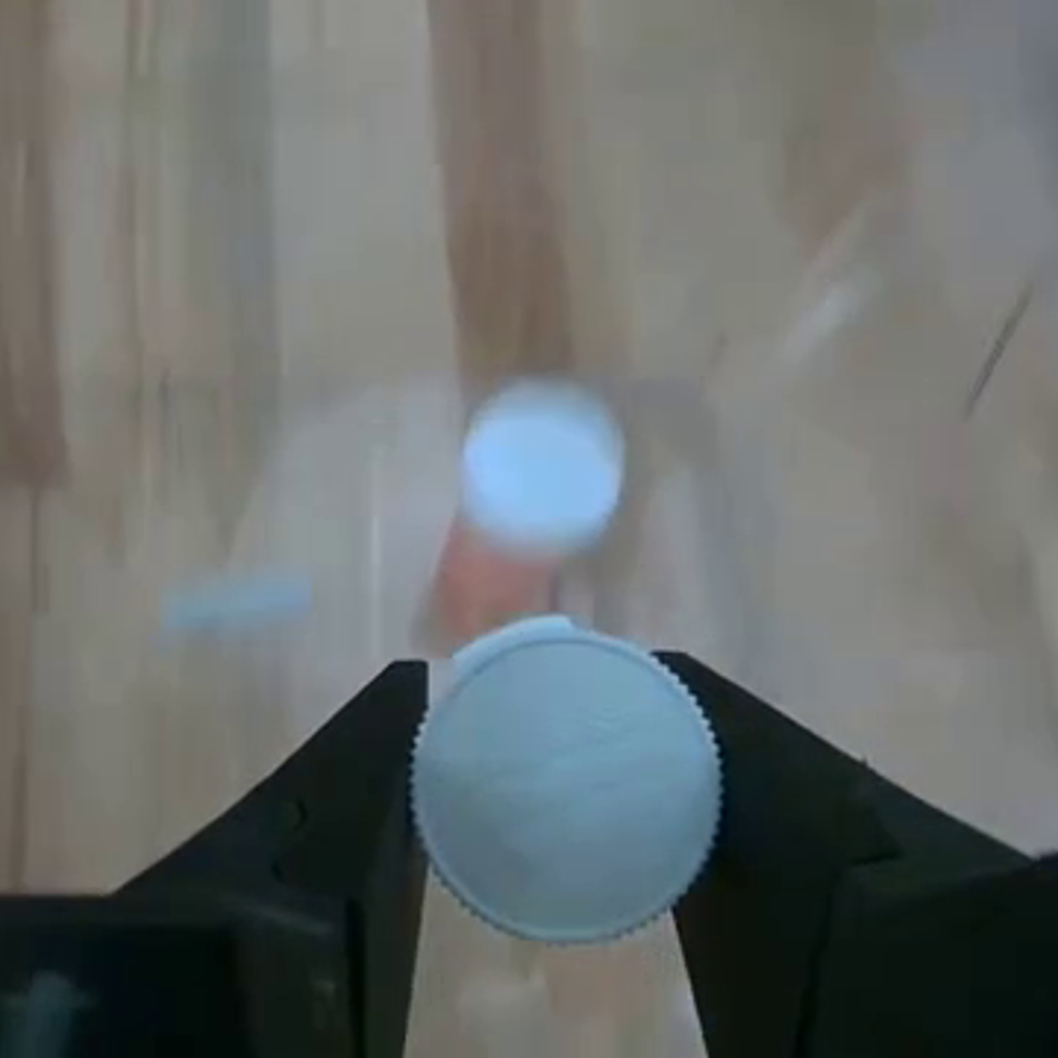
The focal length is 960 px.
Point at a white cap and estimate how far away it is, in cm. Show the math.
Pixel: (565, 753)
Edge pixels: (499, 927), (633, 646)
Span in pixels = sqrt((633 - 499)**2 + (927 - 646)**2) = 311 px
True span ~ 2.5 cm
Distance from the camera = focal length * true span / span in pixels = 960 * 2.5 / 311 = 7.7 cm
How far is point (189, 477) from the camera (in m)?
0.225
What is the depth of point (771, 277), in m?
0.258
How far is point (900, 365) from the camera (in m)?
0.253
